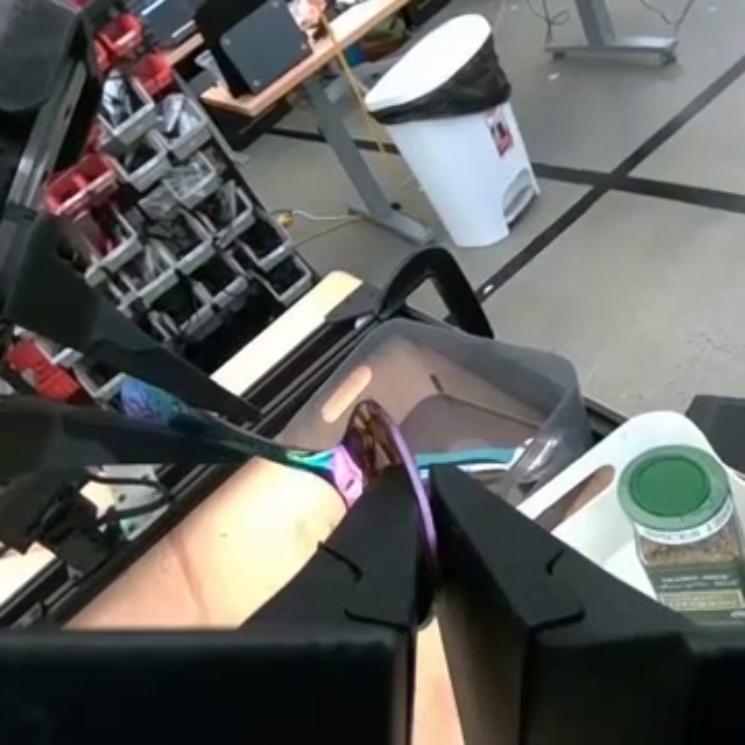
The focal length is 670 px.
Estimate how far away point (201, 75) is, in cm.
224.0
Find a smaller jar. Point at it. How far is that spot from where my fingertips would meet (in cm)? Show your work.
Where the fingertips would meet: pixel (417, 491), depth ≈ 10.9 cm
Smaller jar: pixel (677, 503), depth ≈ 28.0 cm
Forward = object depth - fingertip depth = 28.0 - 10.9 = 17.1 cm
Right of the fingertips ≈ 12.6 cm
Down from the fingertips ≈ 3.5 cm
Distance = √(forward² + right² + down²) = √(17.1² + 12.6² + 3.5²) = 21.5 cm
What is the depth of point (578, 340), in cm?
177.4
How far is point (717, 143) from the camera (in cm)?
205.9
